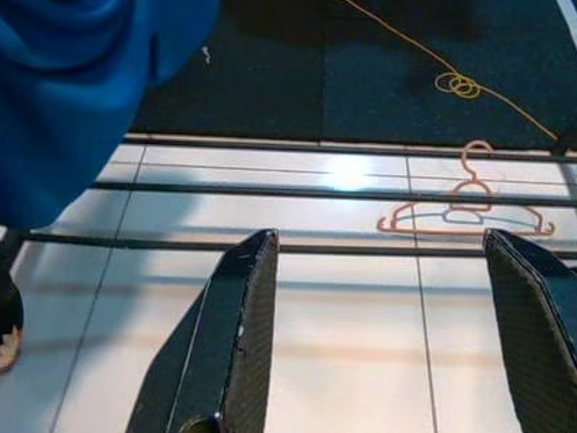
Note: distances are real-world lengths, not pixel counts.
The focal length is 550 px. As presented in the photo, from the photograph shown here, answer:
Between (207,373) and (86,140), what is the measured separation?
0.480 meters

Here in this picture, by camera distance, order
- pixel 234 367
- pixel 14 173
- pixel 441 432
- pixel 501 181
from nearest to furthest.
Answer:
pixel 234 367 → pixel 14 173 → pixel 441 432 → pixel 501 181

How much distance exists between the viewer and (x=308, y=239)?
102.7cm

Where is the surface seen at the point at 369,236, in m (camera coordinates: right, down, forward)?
(0.158, 0.037, 1.032)

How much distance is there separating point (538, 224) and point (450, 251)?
0.282 metres

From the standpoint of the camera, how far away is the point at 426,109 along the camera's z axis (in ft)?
4.006

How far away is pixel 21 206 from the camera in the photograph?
1.699 ft

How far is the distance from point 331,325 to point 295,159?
1.224 feet

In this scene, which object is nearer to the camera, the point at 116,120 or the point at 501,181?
the point at 116,120

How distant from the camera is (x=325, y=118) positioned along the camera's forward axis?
120.1cm

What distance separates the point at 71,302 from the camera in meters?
0.953

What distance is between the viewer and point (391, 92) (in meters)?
1.252

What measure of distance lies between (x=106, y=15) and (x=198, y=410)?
1.524ft

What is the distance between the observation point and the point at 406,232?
103.5 centimetres

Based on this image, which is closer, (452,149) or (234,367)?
(234,367)

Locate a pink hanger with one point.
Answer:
(467, 211)

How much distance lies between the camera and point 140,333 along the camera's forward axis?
0.924m

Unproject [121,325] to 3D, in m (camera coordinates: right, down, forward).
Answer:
(-0.269, 0.175, 0.931)
